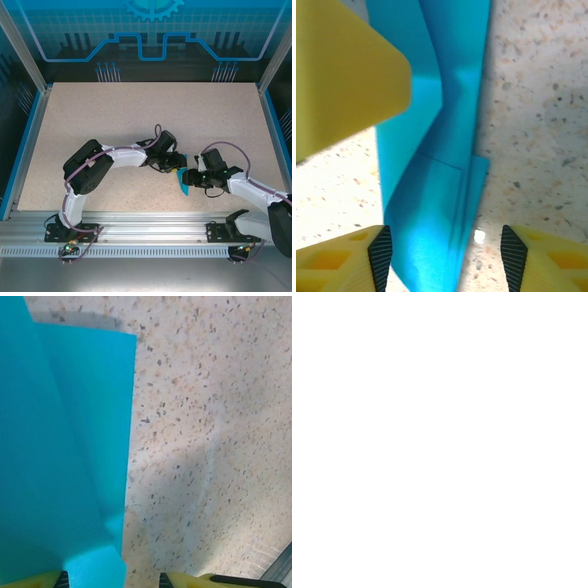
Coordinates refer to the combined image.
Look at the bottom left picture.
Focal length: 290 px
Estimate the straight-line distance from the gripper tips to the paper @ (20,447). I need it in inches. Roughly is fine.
2 inches.
